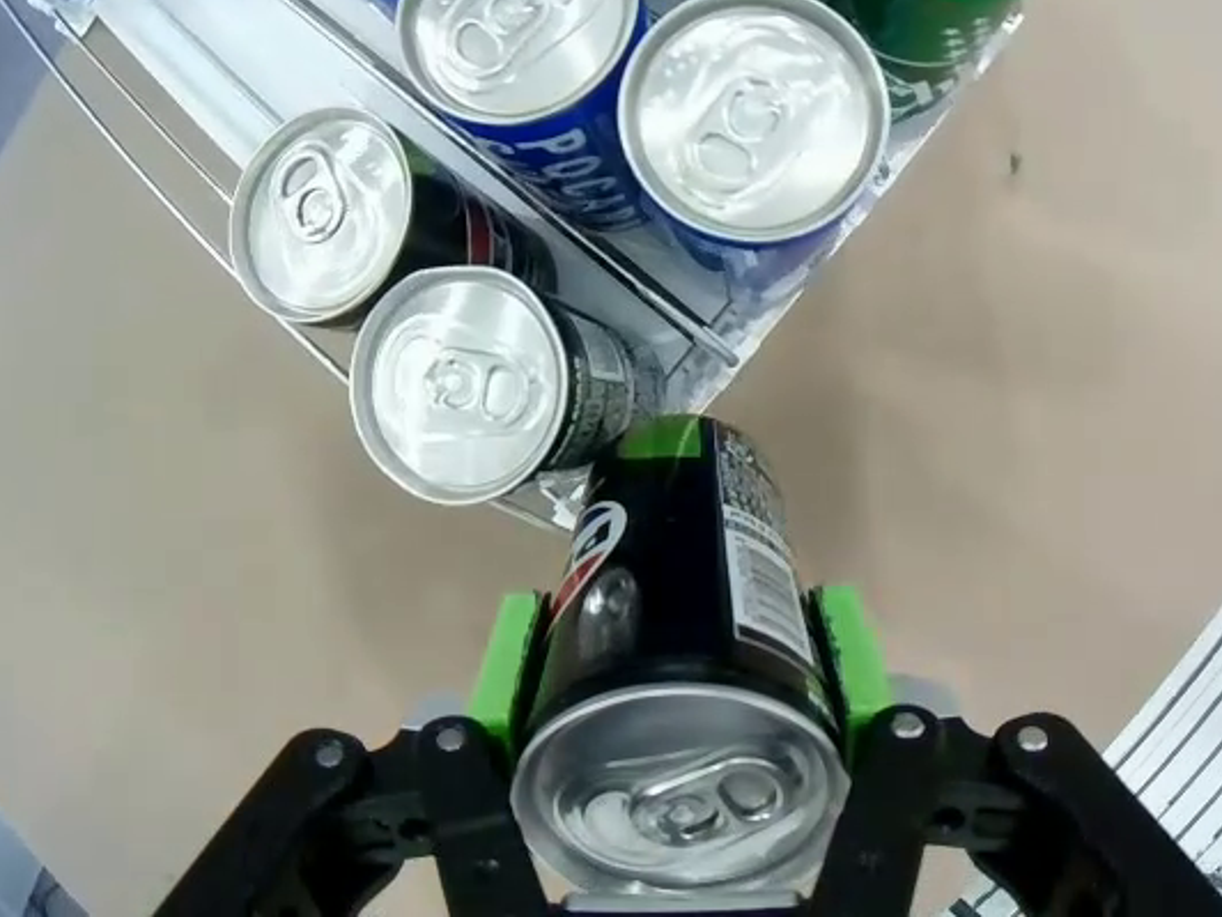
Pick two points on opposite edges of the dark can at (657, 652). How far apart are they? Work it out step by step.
Actual size ~ 4.1 cm
Edge pixels: (545, 652), (814, 652)
Size in the image = 814 - 545 = 269 px
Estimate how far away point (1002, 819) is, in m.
0.095
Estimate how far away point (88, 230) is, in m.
0.319
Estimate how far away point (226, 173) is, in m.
0.311
